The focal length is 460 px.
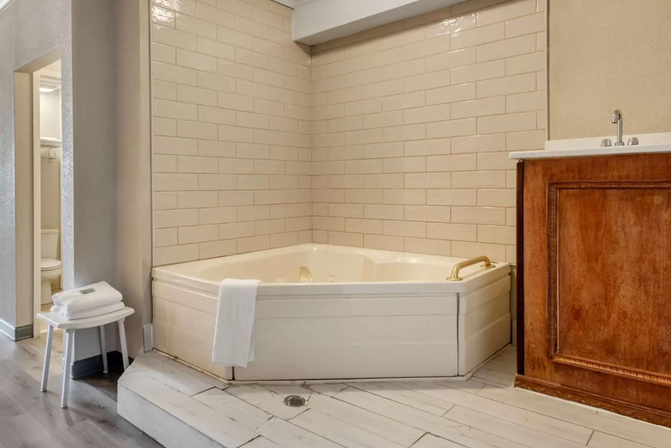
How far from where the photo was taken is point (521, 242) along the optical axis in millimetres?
2162

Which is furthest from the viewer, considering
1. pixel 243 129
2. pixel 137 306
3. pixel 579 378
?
pixel 243 129

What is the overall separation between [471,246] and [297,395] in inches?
57.7

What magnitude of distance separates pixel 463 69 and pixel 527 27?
1.38 ft

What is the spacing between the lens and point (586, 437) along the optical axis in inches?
71.7

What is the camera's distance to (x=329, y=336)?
2243 mm

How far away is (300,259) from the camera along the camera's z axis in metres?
3.45

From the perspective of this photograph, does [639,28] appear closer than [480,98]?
Yes

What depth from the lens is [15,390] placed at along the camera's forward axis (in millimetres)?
2466

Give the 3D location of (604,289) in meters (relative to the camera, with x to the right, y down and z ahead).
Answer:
(1.08, 0.26, 1.95)

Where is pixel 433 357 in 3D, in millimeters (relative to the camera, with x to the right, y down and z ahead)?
(465, 635, 2285)

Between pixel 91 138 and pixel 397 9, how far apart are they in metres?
2.07

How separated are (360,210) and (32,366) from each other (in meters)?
2.41

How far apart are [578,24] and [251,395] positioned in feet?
8.38

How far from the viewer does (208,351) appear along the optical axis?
7.64 ft

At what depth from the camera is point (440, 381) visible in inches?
89.7

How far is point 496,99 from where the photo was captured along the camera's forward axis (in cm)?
281

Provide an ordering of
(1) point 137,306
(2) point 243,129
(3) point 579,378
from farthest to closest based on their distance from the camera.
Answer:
(2) point 243,129 > (1) point 137,306 > (3) point 579,378

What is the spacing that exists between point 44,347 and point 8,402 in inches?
35.2

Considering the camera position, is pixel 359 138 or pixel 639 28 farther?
pixel 359 138

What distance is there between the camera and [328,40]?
11.8 feet

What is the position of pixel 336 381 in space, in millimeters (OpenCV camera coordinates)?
(-2, 750, 2262)
